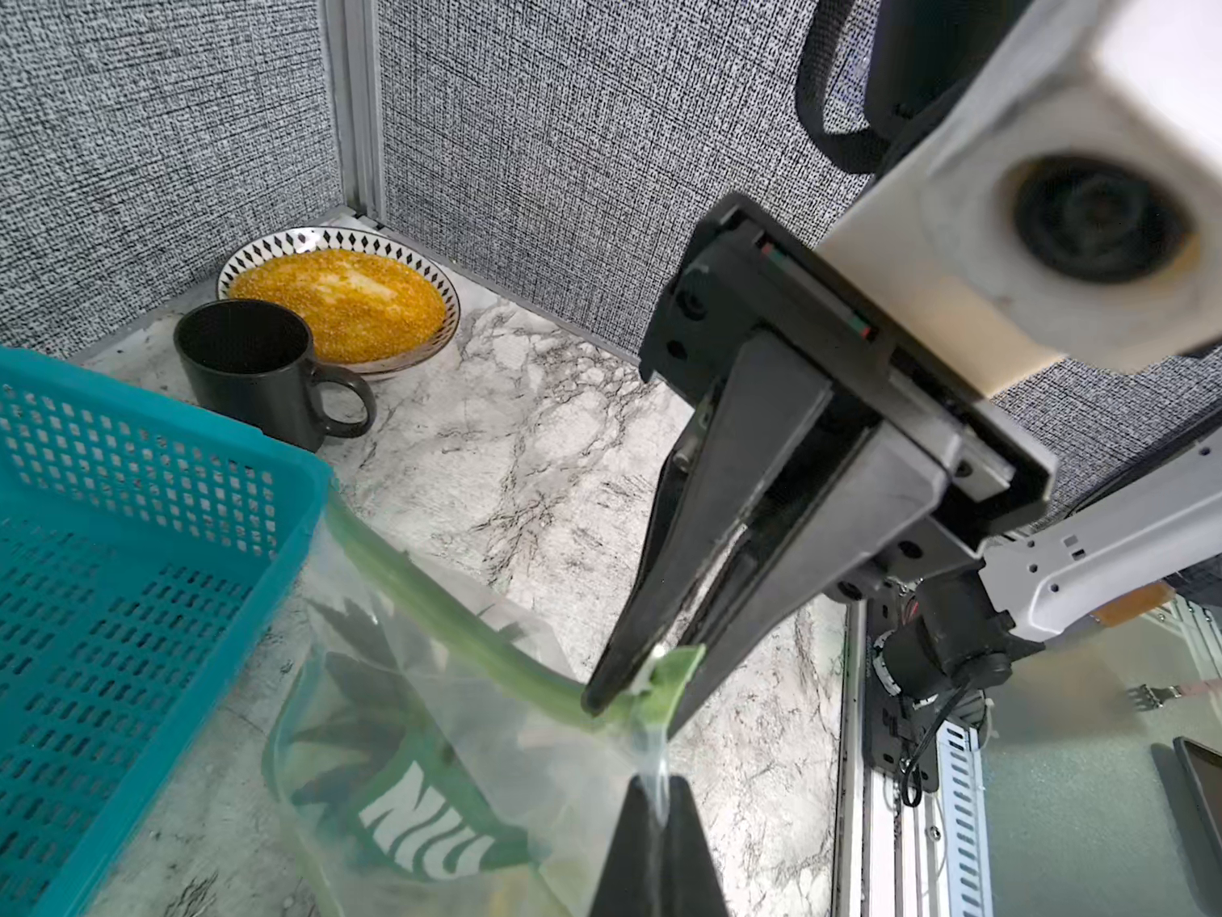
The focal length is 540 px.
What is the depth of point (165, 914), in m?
0.281
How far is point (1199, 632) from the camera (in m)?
0.763
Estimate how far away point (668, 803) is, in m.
0.085
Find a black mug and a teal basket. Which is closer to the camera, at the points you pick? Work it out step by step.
Black mug: at (241, 341), depth ≈ 40.9 cm
Teal basket: at (85, 527), depth ≈ 36.5 cm
Comparison: 36.5 < 40.9
Closer to the camera: teal basket
